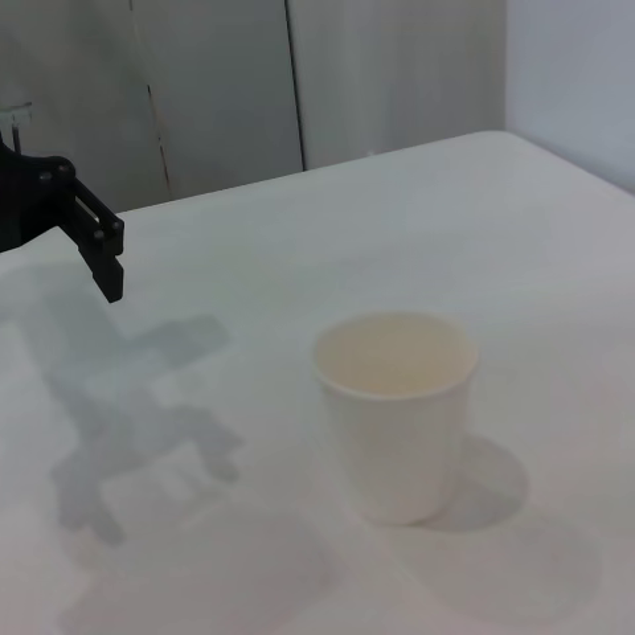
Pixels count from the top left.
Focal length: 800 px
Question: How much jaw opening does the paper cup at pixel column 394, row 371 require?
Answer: 0.063 m

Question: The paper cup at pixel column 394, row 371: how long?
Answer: 0.101 m

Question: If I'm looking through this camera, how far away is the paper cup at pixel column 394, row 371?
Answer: 0.383 m

